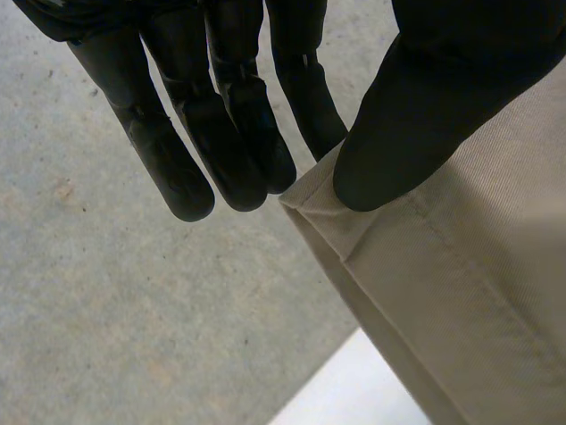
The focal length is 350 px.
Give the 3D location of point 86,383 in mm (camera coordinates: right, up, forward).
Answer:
(-246, -214, 433)

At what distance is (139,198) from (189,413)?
0.29 m

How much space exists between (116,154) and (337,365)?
407mm

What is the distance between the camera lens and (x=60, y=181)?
17.76 inches

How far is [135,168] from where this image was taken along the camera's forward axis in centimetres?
47.0

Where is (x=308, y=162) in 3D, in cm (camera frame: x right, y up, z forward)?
(3.8, 7.3, 51.7)

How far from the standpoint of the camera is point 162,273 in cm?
46.3

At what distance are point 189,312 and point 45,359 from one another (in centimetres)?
17.9

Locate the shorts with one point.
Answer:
[470,292]

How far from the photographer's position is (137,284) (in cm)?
45.6

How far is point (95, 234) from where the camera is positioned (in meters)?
0.45

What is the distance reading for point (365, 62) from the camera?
55.2 cm

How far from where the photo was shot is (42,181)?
1.468 feet

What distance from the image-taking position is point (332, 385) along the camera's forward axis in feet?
1.43

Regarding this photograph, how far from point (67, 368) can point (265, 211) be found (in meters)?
0.32
